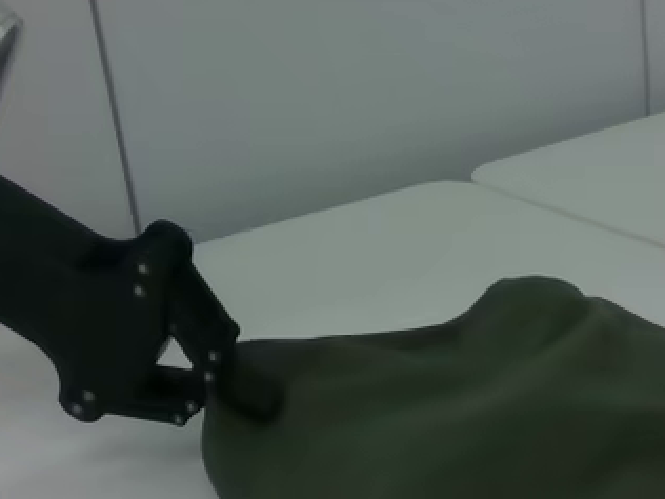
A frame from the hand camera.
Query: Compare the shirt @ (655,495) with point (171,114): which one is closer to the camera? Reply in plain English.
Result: Looking at the shirt @ (655,495) and point (171,114), the camera sits closer to the shirt @ (655,495).
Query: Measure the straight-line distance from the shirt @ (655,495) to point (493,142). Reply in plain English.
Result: The segment joining the shirt @ (655,495) and point (493,142) has a length of 48.9 centimeters.
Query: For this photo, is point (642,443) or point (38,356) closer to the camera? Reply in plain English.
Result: Of point (642,443) and point (38,356), nearest the camera position is point (642,443).
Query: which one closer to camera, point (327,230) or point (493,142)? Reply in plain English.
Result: Comparing point (327,230) and point (493,142), the smaller distance from the camera belongs to point (327,230).
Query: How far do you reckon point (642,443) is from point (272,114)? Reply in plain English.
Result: The direct distance between point (642,443) and point (272,114) works out to 42.1 centimeters.
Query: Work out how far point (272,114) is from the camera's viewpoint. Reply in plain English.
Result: The camera sees point (272,114) at a depth of 81.8 centimeters.
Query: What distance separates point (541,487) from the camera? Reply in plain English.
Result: The estimated depth of point (541,487) from the camera is 43.6 centimeters.
